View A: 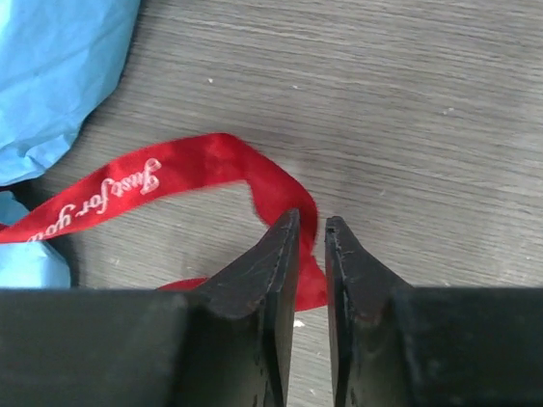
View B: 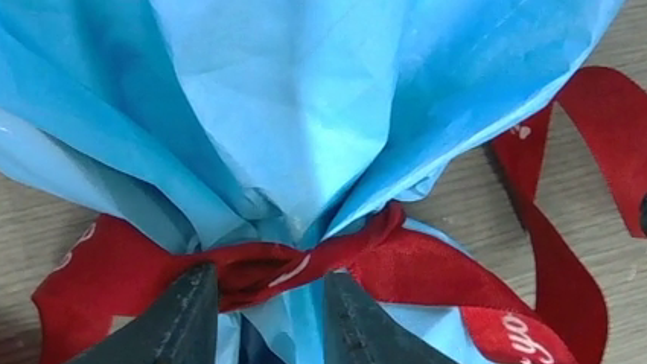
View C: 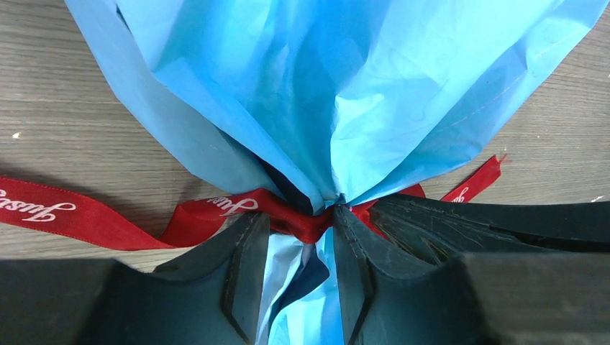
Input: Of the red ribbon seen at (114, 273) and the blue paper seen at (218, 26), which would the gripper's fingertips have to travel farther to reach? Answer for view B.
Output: The blue paper
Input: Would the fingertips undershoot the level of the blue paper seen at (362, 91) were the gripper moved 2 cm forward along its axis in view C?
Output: No
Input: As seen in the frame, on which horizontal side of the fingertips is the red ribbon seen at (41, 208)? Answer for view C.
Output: Left
